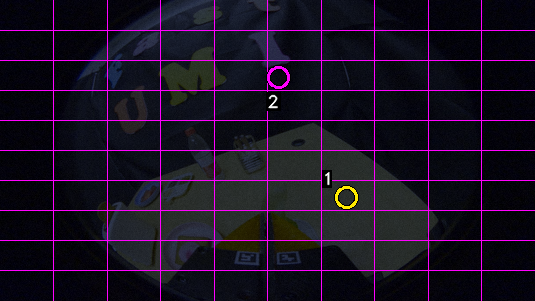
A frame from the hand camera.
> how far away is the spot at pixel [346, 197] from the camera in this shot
26.1 centimetres
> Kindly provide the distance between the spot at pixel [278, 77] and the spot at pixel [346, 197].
73.8 centimetres
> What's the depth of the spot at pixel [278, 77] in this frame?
69.1 centimetres
